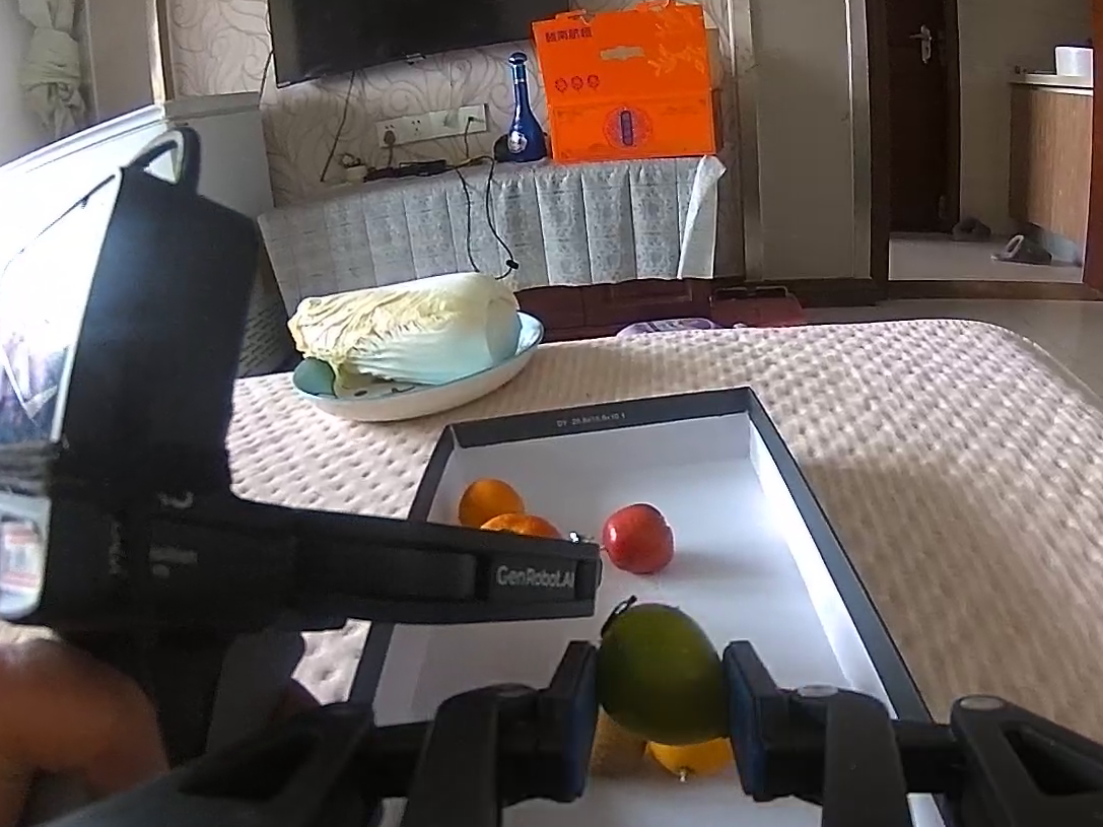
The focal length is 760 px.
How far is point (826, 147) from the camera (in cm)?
204.5
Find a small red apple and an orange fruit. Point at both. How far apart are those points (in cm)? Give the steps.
Small red apple: pixel (634, 535), depth ≈ 32.4 cm
Orange fruit: pixel (488, 498), depth ≈ 36.0 cm
Difference across the image ≈ 7.3 cm
Depth difference = 36.0 − 32.4 = 3.6 cm
Straight-line distance = √(difference across the image² + depth difference²) = √(7.3² + 3.6²) = 8.1 cm
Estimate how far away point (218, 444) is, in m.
0.116
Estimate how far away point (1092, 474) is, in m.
0.387
